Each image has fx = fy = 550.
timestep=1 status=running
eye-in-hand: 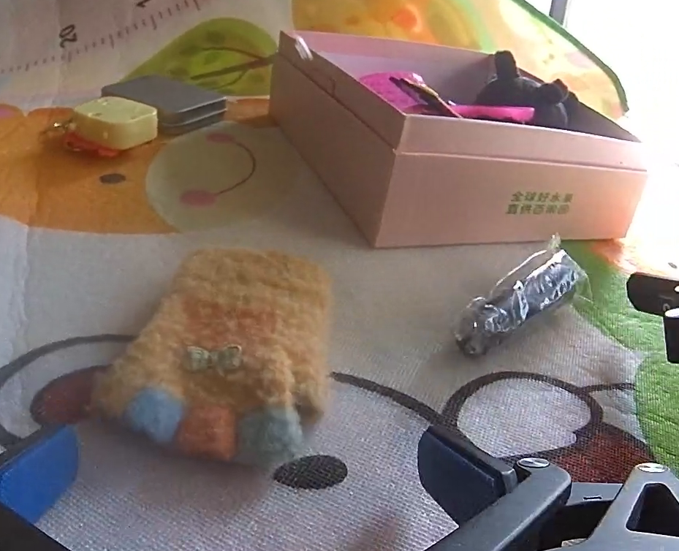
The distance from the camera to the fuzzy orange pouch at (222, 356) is 16.6 centimetres.
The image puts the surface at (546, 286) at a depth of 22.9 centimetres.
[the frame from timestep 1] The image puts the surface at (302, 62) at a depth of 33.2 centimetres.
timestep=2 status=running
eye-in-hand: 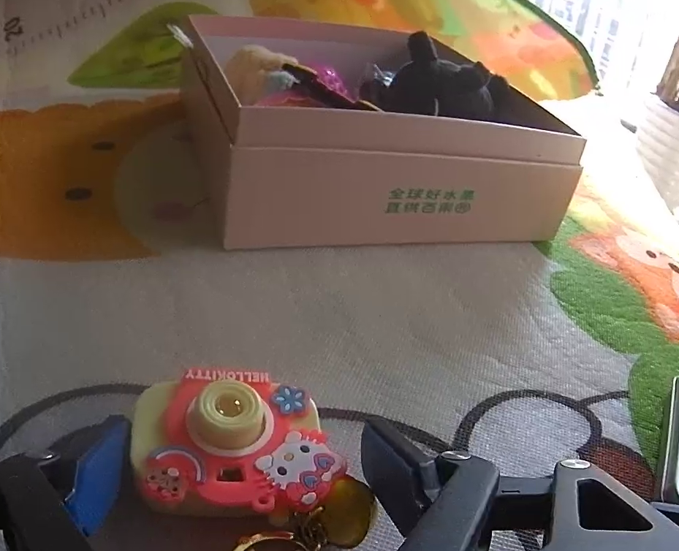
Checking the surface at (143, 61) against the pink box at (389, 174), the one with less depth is the pink box at (389, 174).
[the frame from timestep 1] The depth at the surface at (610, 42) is 241.2 centimetres.
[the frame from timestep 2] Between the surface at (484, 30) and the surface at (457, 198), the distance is 33.8 centimetres.
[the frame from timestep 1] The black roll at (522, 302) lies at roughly 21.9 centimetres from the camera.
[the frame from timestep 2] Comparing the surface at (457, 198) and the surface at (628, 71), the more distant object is the surface at (628, 71).
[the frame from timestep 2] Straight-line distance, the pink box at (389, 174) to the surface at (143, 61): 33.3 centimetres.
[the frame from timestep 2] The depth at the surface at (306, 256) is 25.4 centimetres.
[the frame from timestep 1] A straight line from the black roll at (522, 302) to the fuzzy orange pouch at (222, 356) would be 12.6 centimetres long.
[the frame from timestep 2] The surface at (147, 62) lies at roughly 46.0 centimetres from the camera.
